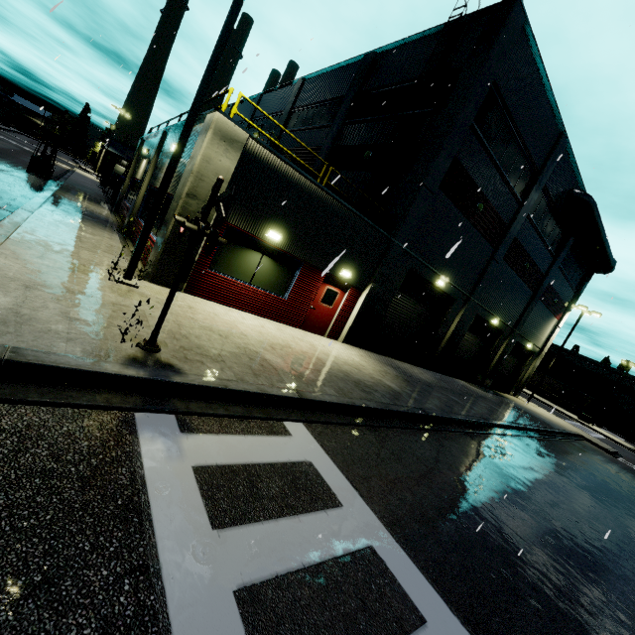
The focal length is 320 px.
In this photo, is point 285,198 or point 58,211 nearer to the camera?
point 285,198

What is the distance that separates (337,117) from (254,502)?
2100 cm

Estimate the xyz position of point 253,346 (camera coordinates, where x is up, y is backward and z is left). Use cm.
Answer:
(-72, -784, 158)

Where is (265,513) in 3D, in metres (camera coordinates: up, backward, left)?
(-2.17, -3.52, 0.58)

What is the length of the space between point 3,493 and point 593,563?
918cm

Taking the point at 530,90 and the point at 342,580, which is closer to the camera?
the point at 342,580

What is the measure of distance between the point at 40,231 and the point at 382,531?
10.7 metres

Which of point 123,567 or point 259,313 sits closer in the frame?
point 123,567

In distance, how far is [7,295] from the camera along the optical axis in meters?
4.75

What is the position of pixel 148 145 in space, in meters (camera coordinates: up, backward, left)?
(10.08, -18.59, 9.91)

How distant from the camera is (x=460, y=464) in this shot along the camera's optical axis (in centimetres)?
767

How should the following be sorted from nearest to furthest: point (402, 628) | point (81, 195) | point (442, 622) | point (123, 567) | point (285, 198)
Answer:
1. point (123, 567)
2. point (402, 628)
3. point (442, 622)
4. point (285, 198)
5. point (81, 195)

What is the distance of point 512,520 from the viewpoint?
20.2ft

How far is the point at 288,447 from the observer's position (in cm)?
492

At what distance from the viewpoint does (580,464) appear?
48.7 ft

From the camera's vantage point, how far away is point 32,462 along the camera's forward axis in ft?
9.28

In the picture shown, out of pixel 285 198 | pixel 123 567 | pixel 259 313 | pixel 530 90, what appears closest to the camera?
pixel 123 567

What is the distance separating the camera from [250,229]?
10.1 metres

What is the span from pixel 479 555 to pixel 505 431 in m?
10.8

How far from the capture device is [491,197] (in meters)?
16.2

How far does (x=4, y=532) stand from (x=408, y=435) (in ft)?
24.1

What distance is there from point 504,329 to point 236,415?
23.5 metres

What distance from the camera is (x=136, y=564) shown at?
246 centimetres
